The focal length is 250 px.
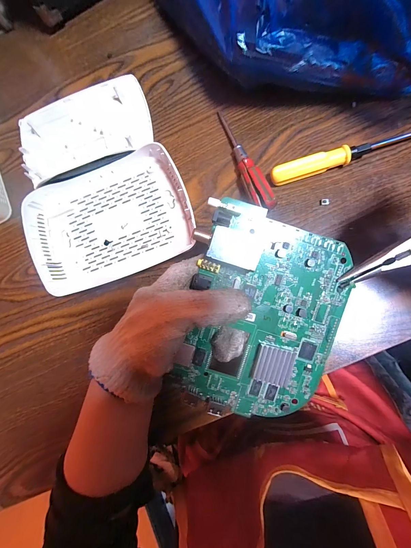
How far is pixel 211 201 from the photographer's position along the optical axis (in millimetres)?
184

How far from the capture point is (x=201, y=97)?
307 millimetres

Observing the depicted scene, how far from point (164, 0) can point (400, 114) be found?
0.317 meters

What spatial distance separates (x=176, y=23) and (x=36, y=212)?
0.960 feet

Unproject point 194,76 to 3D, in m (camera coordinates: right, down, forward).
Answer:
(-0.013, -0.245, 0.309)

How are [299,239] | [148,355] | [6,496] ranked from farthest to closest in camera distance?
1. [6,496]
2. [299,239]
3. [148,355]

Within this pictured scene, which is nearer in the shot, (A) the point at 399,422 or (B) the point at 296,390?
(B) the point at 296,390

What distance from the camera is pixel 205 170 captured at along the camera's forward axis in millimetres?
296

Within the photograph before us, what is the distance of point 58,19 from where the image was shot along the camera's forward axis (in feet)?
1.074

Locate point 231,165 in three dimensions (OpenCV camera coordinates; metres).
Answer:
(0.031, -0.128, 0.292)

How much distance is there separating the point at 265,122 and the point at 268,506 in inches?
16.24

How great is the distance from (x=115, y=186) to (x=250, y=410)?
0.276 m

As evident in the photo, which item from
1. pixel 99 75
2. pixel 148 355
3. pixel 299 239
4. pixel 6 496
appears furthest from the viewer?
pixel 99 75

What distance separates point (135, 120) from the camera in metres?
0.313

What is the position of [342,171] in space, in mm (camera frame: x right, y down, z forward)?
(152, -113, 274)

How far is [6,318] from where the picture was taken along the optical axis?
30.5cm

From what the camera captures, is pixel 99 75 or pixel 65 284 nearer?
pixel 65 284

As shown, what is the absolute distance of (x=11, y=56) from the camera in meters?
0.347

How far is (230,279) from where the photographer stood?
0.195 meters

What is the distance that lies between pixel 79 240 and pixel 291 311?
25.2cm

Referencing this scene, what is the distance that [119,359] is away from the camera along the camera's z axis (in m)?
0.180

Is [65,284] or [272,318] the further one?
[65,284]

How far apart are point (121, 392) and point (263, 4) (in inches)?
13.38
